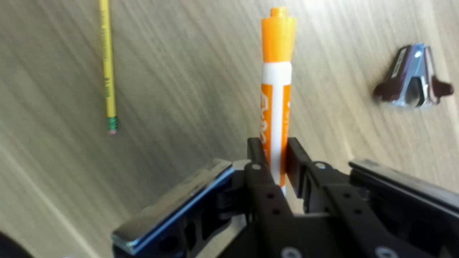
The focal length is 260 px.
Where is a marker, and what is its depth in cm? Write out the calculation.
Position in the image: (278, 25)
Opposite edges: (261, 99), (289, 101)
Apparent size = √((289 - 261)² + (101 - 99)²) = 28 px
True size ≈ 1.6 cm
Depth = focal length · true size / apparent size = 260 · 1.6 / 28 = 14.9 cm
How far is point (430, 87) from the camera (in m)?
0.24
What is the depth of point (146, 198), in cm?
31.6
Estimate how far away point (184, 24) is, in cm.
24.9
